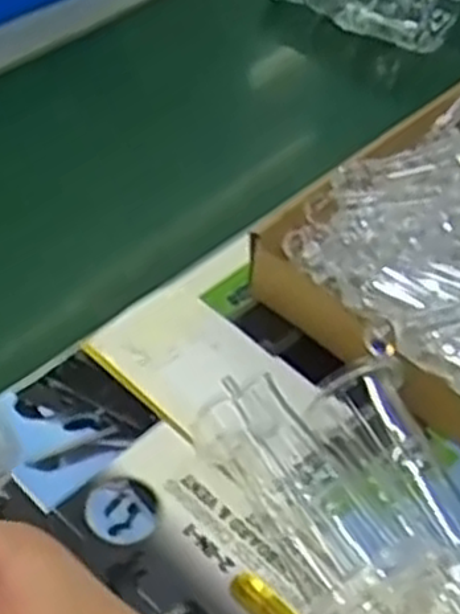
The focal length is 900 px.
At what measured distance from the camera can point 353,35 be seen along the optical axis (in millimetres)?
836

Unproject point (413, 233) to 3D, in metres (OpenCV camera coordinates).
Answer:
(0.111, -0.045, 0.553)

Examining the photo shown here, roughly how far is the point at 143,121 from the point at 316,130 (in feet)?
0.630

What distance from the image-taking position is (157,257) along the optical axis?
103.2 cm

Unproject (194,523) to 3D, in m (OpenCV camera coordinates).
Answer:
(-0.020, 0.118, 0.500)

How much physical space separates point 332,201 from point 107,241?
0.474 m

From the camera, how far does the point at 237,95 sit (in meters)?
0.945

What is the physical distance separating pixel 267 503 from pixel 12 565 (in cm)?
17.4

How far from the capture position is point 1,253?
98.6 centimetres

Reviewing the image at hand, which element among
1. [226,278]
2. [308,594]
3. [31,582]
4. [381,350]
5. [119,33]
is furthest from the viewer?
[119,33]

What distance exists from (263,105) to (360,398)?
0.515m

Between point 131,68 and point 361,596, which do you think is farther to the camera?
point 131,68

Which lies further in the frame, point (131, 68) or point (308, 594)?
point (131, 68)

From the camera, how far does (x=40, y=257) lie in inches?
39.37

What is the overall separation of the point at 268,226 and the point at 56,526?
0.235 meters

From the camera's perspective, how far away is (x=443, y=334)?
1.745 feet

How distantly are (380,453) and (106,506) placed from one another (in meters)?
0.153

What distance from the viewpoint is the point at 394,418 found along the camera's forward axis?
493mm

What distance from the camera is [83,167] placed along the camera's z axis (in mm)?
985

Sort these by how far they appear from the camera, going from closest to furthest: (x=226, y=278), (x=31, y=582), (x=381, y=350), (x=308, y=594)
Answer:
(x=31, y=582) < (x=308, y=594) < (x=381, y=350) < (x=226, y=278)

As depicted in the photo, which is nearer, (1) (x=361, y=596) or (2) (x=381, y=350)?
(1) (x=361, y=596)

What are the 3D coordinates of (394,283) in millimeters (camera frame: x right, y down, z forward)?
(98, -14, 546)

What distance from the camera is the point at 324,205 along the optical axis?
0.593 meters
